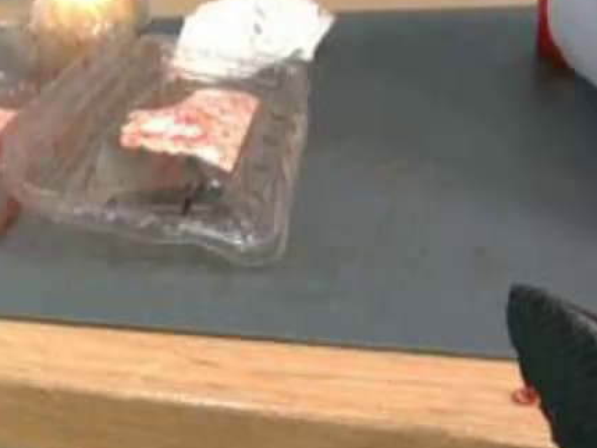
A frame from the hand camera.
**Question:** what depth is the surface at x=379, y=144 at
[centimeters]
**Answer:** ~34.5 cm

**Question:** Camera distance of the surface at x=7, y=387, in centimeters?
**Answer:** ~20.3 cm

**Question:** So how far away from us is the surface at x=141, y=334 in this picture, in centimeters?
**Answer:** ~22.1 cm

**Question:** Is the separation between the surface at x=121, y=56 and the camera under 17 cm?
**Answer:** Nope

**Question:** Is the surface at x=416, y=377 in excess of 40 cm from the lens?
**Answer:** Nope

